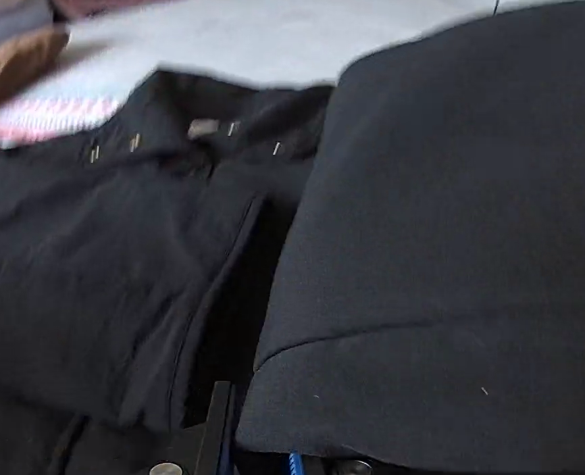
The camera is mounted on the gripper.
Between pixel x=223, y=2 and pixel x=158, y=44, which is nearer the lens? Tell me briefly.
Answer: It looks like pixel x=158, y=44 is nearer.
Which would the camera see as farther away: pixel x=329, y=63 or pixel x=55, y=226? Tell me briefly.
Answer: My answer is pixel x=329, y=63.
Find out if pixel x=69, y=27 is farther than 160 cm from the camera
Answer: No.
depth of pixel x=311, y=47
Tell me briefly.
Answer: Estimated at 64.4 cm.
